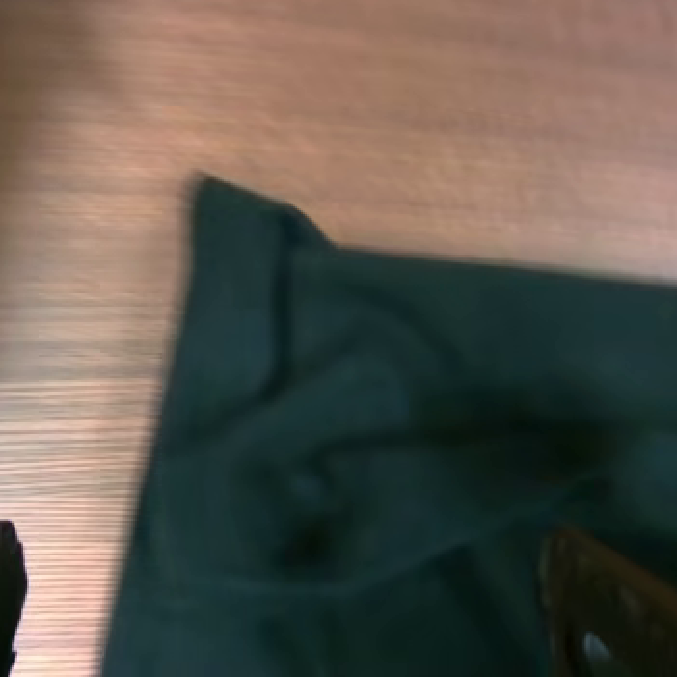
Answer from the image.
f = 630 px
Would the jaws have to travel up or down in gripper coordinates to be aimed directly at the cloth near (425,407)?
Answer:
Move down.
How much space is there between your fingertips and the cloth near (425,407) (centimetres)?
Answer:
16.0 cm, roughly.
